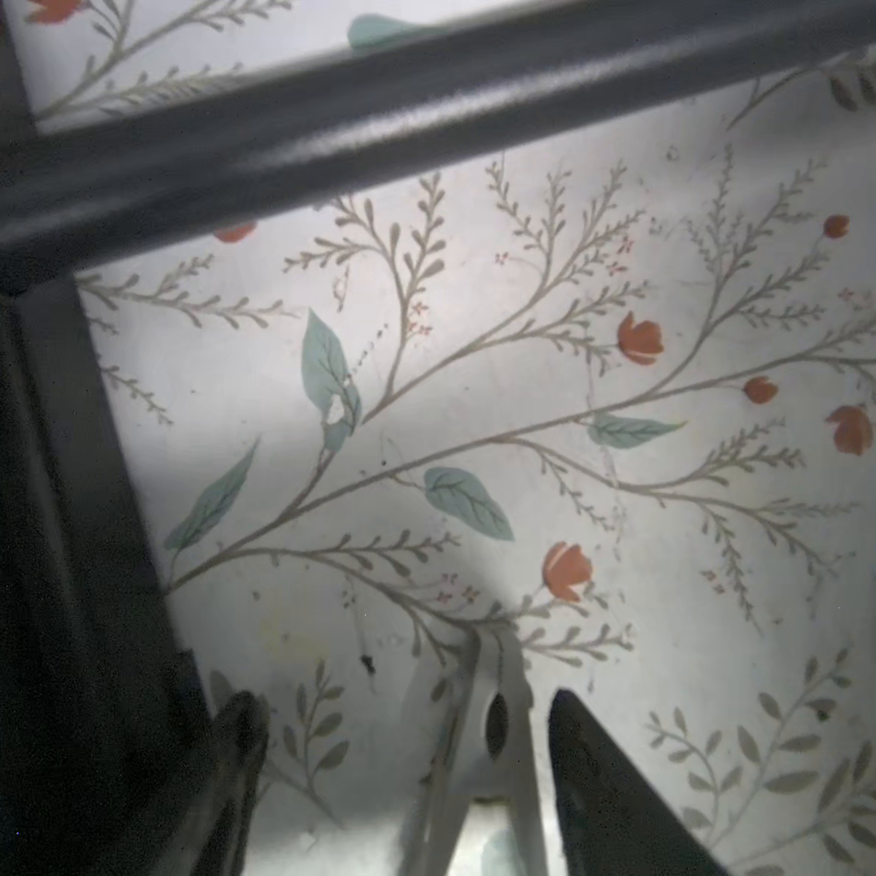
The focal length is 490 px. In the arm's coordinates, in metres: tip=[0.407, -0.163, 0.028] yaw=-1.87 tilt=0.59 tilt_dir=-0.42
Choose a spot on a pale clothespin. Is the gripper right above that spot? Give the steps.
Pale clothespin: pixel (496, 728)
Going straight down, the gripper lands at: (395, 692)
Offset right in the picture: about 0.020 m
Offset up in the picture: about -0.002 m
Picture right, in the arm's axes = (cos(yaw), sin(yaw)) = (cos(-1.87), sin(-1.87)) = (-0.295, -0.956)
Picture up, in the arm's axes = (-sin(yaw), cos(yaw)) = (0.956, -0.295)
Move = offset right * picture right + offset up * picture up = 0.020 * (-0.295, -0.956) + (-0.002) * (0.956, -0.295) = (-0.008, -0.019) m
Goal = tip + move = (0.407, -0.163) + (-0.008, -0.019) = (0.399, -0.182) m
Distance to move = sqrt((-0.008)^2 + (-0.019)^2) = 0.021 m
Lined up (within 0.02 m)? 0.021 >= 0.02, so no
